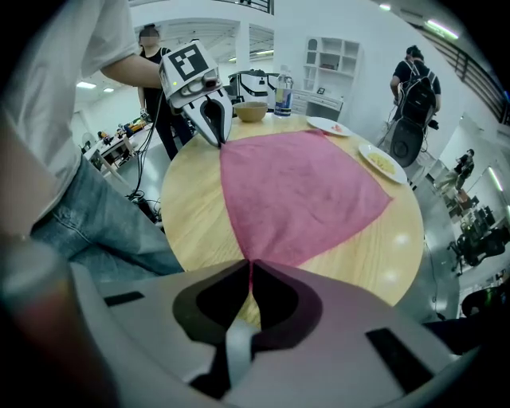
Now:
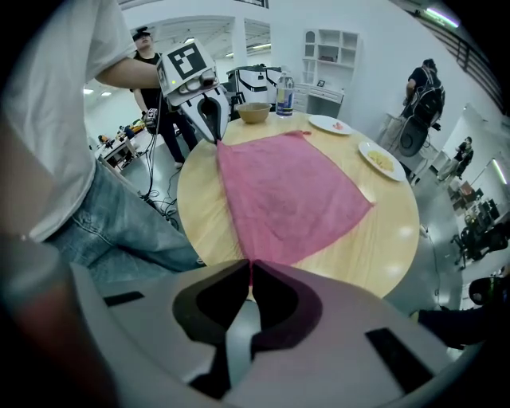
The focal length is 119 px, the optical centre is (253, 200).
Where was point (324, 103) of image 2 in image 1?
[323, 111]
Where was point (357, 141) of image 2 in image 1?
[357, 143]
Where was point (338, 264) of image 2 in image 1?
[341, 273]
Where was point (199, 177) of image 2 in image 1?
[188, 172]
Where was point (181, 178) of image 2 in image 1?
[168, 173]
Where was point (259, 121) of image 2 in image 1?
[256, 120]
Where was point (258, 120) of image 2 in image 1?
[255, 119]
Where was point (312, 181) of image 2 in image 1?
[311, 180]
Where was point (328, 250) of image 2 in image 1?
[330, 258]
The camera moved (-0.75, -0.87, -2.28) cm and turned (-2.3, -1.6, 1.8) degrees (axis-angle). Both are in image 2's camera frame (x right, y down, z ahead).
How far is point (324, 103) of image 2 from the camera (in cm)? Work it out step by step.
Same point in image 1: (323, 111)
Lens distortion: too large to triangulate
Depth by eye ≈ 190.3 cm
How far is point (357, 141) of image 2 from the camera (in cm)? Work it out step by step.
Same point in image 1: (357, 143)
Lens distortion: too large to triangulate
Depth by eye ≈ 27.9 cm
